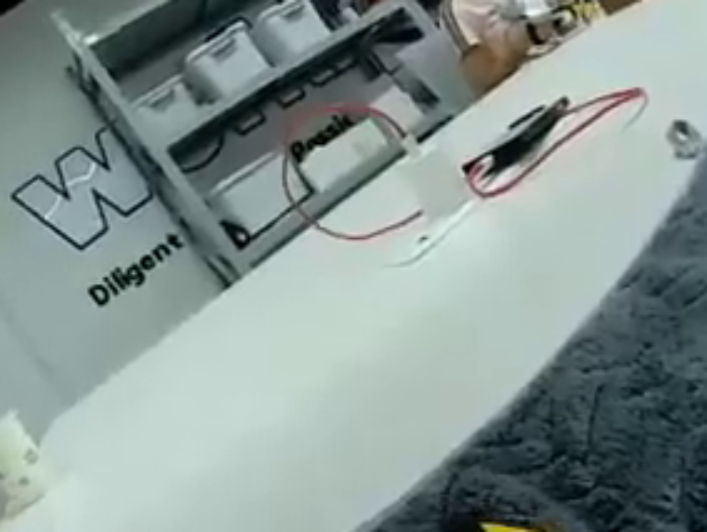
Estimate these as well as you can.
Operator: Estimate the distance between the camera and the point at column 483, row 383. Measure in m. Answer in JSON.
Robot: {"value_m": 0.20}
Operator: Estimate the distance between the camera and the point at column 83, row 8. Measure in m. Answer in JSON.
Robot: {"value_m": 2.20}
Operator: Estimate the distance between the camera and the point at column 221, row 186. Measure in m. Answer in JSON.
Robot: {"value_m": 2.15}
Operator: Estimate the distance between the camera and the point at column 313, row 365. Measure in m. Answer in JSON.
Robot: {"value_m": 0.33}
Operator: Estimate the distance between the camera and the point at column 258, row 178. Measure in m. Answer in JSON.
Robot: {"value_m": 2.22}
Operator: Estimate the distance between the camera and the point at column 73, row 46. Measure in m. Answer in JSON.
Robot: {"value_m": 1.64}
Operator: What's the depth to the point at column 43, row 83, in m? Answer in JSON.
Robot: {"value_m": 2.07}
